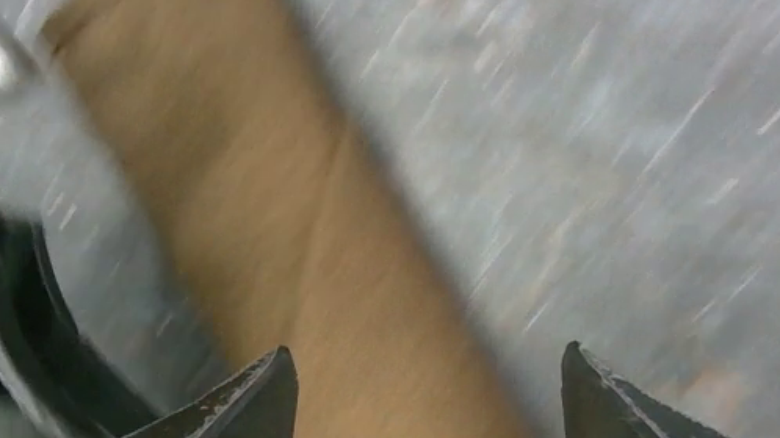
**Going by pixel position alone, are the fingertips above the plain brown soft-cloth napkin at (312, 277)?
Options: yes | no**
no

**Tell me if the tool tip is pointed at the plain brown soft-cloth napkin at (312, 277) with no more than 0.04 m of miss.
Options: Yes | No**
No

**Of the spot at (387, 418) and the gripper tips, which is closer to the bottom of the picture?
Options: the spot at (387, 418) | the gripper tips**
the spot at (387, 418)

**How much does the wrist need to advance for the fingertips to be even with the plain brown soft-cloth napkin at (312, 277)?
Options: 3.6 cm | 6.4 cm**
6.4 cm

